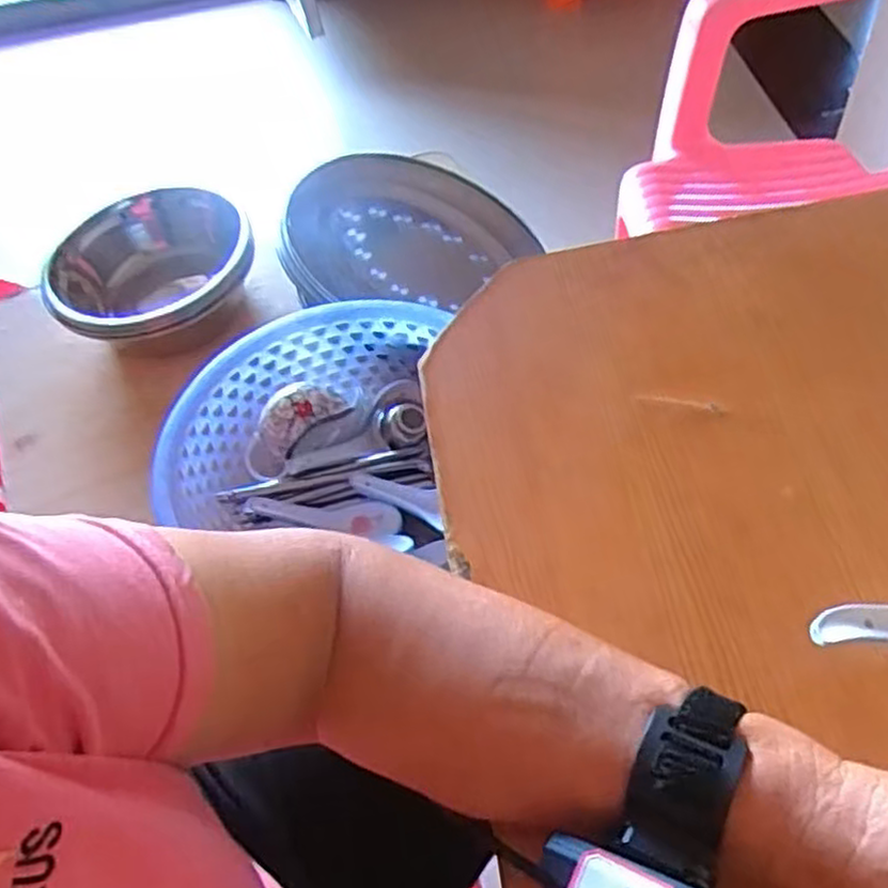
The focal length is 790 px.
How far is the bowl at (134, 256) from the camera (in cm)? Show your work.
Edge pixels: (46, 307), (249, 225)
Real size ≈ 23.1 cm
Apparent size = √((249 − 46)² + (307 − 225)²) = 219 px
Distance from the camera = focal length × real size / apparent size = 790 × 23.1 / 219 = 83.3 cm
